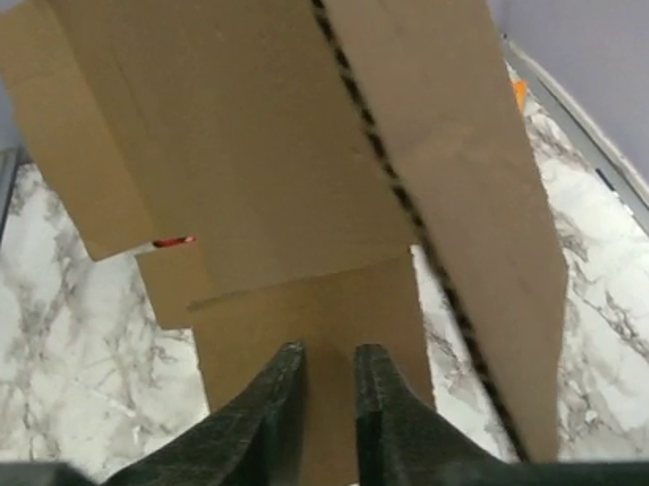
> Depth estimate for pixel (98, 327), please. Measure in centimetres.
That's 66.1 centimetres.
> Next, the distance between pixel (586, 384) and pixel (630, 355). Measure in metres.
Approximately 0.050 metres.
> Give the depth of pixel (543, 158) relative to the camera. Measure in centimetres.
72.0 centimetres or so.
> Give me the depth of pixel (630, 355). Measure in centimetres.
About 52.1 centimetres from the camera.
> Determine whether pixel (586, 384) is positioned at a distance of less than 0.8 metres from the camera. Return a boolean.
true
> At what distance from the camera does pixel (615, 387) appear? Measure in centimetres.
Close to 50.4 centimetres.
